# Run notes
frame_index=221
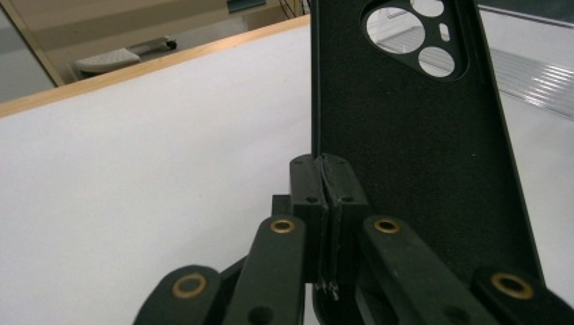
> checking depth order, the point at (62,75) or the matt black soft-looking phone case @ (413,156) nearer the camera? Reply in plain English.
Comparing the point at (62,75) and the matt black soft-looking phone case @ (413,156), the smaller distance from the camera belongs to the matt black soft-looking phone case @ (413,156).
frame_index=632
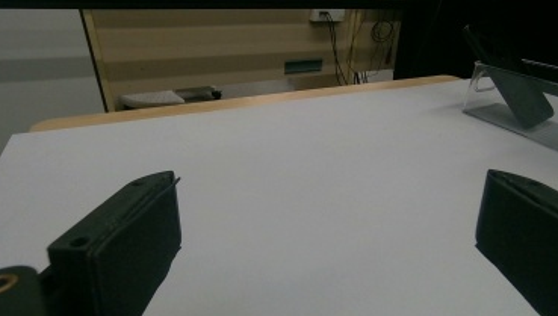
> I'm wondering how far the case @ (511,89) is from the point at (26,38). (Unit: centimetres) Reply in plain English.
The direct distance between the point at (26,38) and the case @ (511,89) works out to 139.7cm.
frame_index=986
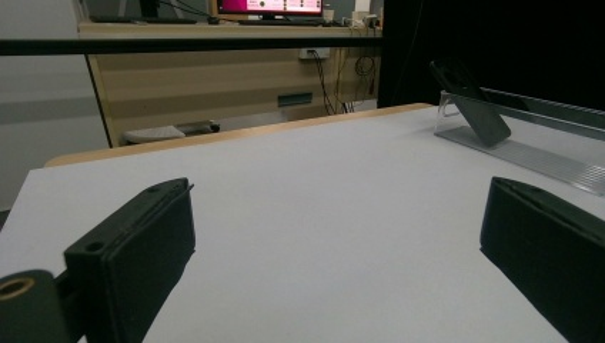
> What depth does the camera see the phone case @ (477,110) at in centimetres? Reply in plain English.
Measured from the camera, the phone case @ (477,110) is 45.1cm away.
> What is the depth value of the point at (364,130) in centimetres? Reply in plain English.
The point at (364,130) is at a depth of 53.7cm.
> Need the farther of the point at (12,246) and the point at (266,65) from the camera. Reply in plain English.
Between the point at (266,65) and the point at (12,246), the one that lies farther from the camera is the point at (266,65).
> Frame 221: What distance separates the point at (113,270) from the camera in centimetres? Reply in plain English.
From the lens, the point at (113,270) is about 18.2cm away.
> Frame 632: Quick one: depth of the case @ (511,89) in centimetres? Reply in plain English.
The camera depth at the case @ (511,89) is 40.4cm.
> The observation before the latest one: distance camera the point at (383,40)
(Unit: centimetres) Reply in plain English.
The distance from the camera to the point at (383,40) is 177.0cm.
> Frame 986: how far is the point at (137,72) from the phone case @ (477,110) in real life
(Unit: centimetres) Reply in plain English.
The real-world distance between the phone case @ (477,110) and the point at (137,72) is approximately 129.4cm.
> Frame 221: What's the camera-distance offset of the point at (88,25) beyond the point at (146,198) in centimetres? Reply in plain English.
Depth-wise, the point at (88,25) exceeds the point at (146,198) by 92.6cm.
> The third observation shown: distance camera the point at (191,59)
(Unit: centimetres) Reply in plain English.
From the look of it, the point at (191,59) is 136.2cm from the camera.
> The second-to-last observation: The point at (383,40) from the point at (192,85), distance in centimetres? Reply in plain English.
The vector from the point at (383,40) to the point at (192,85) has a length of 104.2cm.
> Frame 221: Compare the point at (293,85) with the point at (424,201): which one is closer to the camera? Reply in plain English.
Out of the point at (293,85) and the point at (424,201), closest to the camera is the point at (424,201).
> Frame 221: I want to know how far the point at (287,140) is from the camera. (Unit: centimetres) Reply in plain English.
The distance between the camera and the point at (287,140) comes out to 26.3cm.
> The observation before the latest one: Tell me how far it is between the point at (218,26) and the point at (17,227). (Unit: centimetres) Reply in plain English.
The direct distance between the point at (218,26) and the point at (17,227) works out to 131.1cm.
